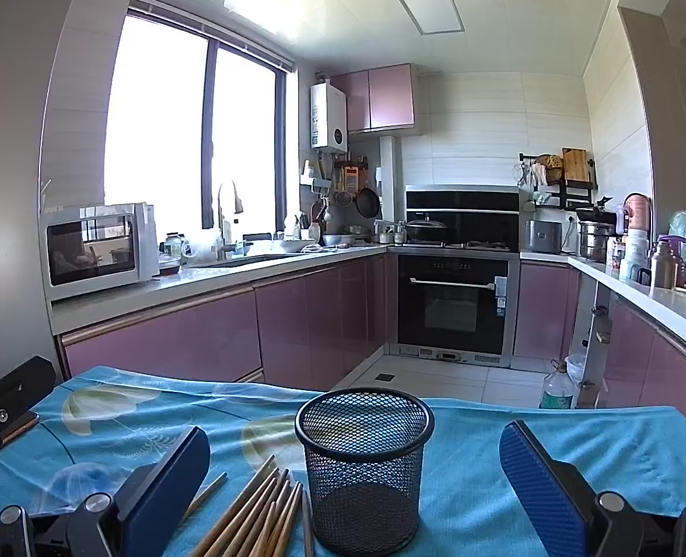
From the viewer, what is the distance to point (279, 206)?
2.59 metres

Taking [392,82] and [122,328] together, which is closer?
[122,328]

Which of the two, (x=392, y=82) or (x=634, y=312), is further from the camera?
(x=392, y=82)

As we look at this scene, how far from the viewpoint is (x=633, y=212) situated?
1233mm

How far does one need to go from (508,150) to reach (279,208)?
1.83 m

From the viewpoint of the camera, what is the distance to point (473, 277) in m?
2.24

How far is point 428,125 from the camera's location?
276.3 centimetres

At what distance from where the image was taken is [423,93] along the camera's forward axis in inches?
107.37

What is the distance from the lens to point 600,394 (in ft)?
3.46

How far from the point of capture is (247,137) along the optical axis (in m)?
2.23

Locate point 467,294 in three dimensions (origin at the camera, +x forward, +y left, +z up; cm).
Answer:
(228.1, -82.4, -9.5)

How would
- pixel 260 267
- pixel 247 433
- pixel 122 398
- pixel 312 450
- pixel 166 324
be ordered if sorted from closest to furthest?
pixel 312 450, pixel 247 433, pixel 122 398, pixel 166 324, pixel 260 267

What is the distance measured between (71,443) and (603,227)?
2228 mm

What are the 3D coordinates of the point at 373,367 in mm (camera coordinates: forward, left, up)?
(2376, -204, -600)

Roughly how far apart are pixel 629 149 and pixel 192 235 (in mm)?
2370

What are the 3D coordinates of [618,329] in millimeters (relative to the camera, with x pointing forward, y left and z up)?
(937, -924, -137)

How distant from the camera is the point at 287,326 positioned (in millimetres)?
1465

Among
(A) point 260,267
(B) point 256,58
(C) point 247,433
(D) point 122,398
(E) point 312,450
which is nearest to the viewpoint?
(E) point 312,450

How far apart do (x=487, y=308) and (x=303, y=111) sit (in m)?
1.94

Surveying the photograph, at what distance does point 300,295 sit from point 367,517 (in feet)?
4.54

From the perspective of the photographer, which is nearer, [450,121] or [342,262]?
[342,262]

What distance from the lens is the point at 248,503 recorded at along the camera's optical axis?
0.24 metres

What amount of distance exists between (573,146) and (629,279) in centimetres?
181.0
